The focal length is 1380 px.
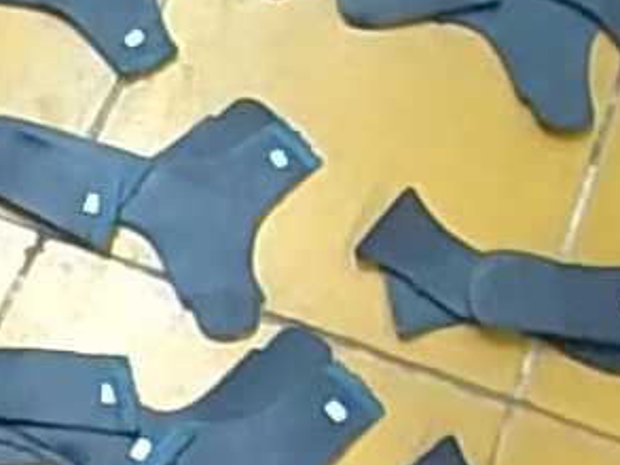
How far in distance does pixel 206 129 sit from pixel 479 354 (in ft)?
0.482

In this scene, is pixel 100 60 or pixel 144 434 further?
pixel 100 60

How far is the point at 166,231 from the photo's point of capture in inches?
22.17

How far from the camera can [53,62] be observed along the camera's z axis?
0.598 meters

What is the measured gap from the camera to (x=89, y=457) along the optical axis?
51.8 centimetres

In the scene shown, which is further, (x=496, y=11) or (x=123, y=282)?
(x=496, y=11)

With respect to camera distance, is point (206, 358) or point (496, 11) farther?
point (496, 11)

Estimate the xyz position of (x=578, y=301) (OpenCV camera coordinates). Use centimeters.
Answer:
(10.4, 2.7, 55.0)

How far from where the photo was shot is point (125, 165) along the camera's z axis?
1.867ft

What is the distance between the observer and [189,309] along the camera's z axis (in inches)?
21.59

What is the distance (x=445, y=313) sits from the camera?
55.1 cm

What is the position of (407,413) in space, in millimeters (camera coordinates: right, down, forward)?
(37, 69, 533)

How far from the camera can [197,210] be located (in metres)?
0.568

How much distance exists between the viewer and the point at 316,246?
564 mm

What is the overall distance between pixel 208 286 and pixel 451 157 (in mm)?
116

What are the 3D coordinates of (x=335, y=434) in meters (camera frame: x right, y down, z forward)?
(0.009, 0.077, 0.528)

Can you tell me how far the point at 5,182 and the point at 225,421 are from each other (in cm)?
13.9

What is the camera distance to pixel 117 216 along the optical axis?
0.563 meters

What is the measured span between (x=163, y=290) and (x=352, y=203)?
0.281 feet

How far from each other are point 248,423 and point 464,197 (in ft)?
0.432
